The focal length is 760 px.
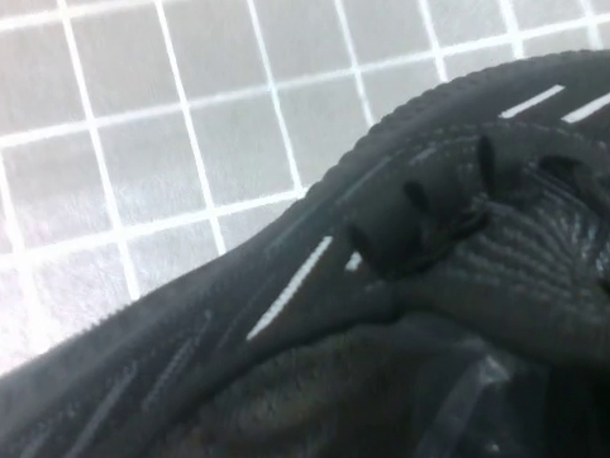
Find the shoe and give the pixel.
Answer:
(494,234)

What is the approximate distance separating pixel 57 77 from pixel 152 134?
0.147 ft

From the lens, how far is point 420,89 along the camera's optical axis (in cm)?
34.6

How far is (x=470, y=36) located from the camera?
13.92 inches

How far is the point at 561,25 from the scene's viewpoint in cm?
36.1

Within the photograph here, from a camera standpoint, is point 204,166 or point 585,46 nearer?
point 204,166

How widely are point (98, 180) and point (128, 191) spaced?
0.013 meters

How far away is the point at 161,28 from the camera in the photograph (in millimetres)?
331

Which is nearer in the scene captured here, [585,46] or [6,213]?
[6,213]

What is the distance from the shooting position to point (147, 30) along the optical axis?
0.330m

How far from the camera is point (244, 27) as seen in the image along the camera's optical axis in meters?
0.337

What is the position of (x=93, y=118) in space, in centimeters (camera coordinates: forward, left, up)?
(32.2, 8.9, 4.6)

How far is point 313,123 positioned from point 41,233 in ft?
0.403

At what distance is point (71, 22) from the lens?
1.069ft

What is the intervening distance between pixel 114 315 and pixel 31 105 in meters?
0.097

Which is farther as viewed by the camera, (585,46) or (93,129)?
(585,46)

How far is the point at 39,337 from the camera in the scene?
0.307 metres

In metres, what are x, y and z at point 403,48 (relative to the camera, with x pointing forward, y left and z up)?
(0.347, -0.045, 0.082)
